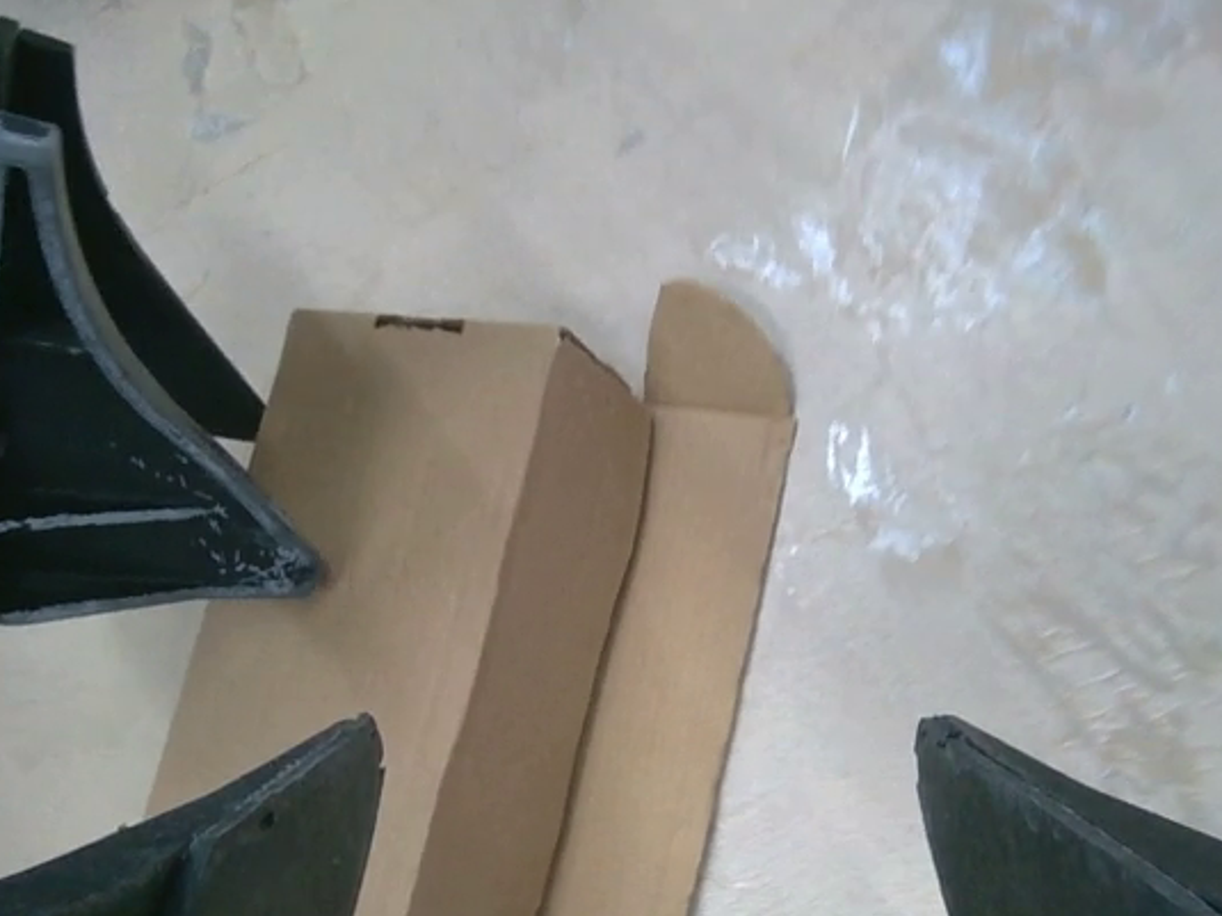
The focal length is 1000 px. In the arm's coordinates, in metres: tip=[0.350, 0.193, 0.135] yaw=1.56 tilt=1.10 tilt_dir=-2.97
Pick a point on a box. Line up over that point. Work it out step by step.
Box: pixel (499, 489)
Spot straight below the gripper: (811, 820)
Gap right in the image: about -0.065 m
Gap up in the image: about 0.080 m
Image right, in the arm's axes = (cos(yaw), sin(yaw)) = (cos(1.56), sin(1.56)) = (0.011, 1.000)
Image up, in the arm's axes = (-sin(yaw), cos(yaw)) = (-1.000, 0.011)
Move = gap right * image right + gap up * image up = -0.065 * (0.011, 1.000) + 0.080 * (-1.000, 0.011) = (-0.081, -0.064) m
New position = tip + move = (0.350, 0.193) + (-0.081, -0.064) = (0.269, 0.129) m
Distance to move = sqrt((-0.081)^2 + (-0.064)^2) = 0.103 m
Lined up before moving (within 0.02 m)? 0.103 >= 0.02, so no
